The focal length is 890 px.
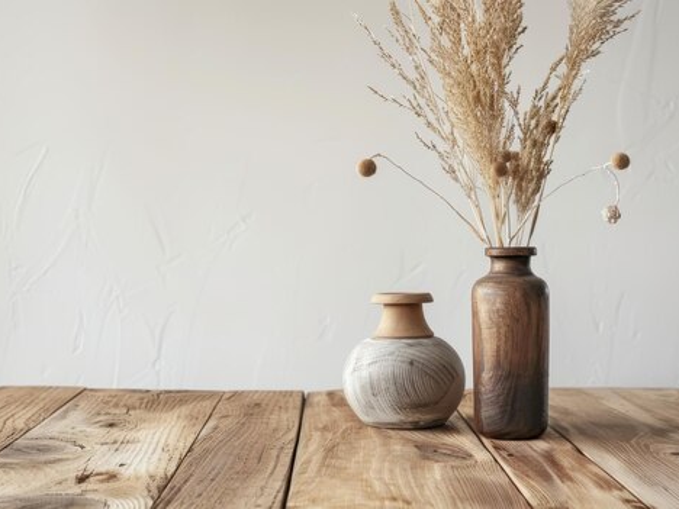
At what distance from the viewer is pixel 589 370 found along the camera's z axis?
199 centimetres

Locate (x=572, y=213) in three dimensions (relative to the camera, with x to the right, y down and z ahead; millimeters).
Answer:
(509, -89, 1977)

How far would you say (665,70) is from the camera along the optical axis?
6.52 feet

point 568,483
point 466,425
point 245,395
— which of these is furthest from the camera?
point 245,395

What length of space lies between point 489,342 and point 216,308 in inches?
39.1

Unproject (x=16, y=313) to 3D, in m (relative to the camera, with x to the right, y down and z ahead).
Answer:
(-0.71, 0.13, 1.96)

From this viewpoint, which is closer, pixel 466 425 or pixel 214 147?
pixel 466 425

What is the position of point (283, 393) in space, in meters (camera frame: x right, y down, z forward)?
(-0.09, 0.22, 1.40)

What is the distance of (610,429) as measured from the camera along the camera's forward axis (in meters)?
1.12

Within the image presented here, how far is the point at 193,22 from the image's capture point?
6.44ft

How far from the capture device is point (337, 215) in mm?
1968

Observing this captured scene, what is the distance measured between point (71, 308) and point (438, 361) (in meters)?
1.11

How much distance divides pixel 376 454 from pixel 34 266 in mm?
1226

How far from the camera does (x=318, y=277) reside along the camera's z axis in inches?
77.6

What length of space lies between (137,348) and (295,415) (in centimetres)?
84

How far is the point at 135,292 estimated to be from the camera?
1960mm

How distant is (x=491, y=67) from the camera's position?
107 cm

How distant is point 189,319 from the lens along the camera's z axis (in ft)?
6.44

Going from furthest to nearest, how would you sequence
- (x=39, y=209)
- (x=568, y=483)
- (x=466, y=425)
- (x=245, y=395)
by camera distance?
1. (x=39, y=209)
2. (x=245, y=395)
3. (x=466, y=425)
4. (x=568, y=483)

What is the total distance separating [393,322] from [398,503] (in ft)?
1.27

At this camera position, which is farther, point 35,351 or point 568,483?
point 35,351

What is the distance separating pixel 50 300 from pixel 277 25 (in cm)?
79

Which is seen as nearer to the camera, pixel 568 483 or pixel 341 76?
pixel 568 483
